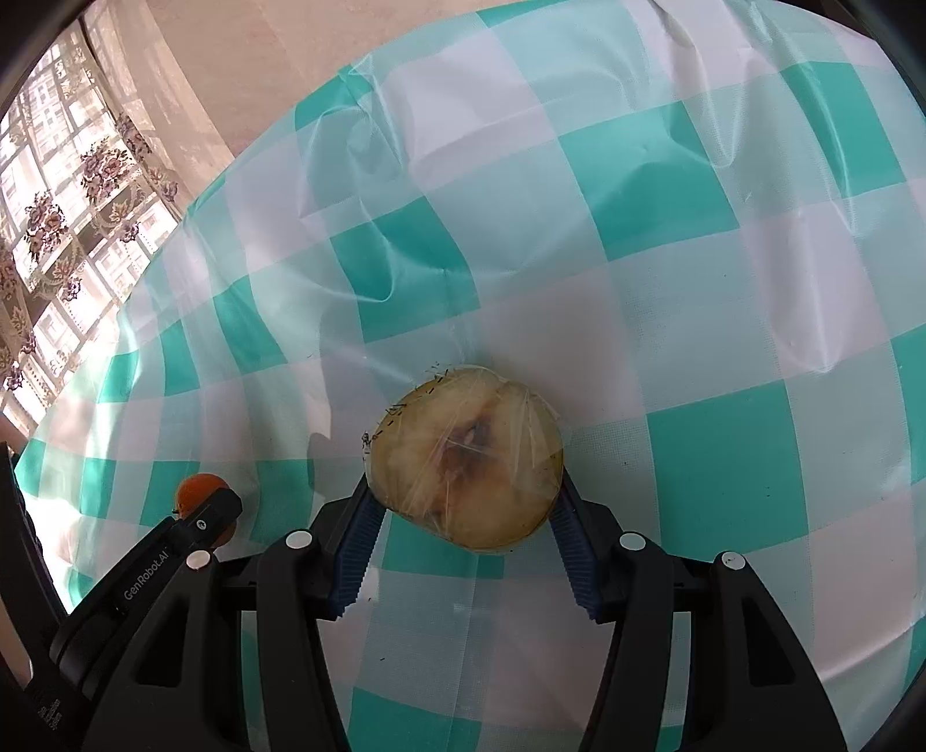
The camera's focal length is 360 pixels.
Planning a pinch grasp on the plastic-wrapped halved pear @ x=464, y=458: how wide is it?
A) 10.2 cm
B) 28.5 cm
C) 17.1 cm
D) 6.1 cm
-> D)
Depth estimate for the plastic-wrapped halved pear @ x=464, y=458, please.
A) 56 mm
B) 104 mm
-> B)
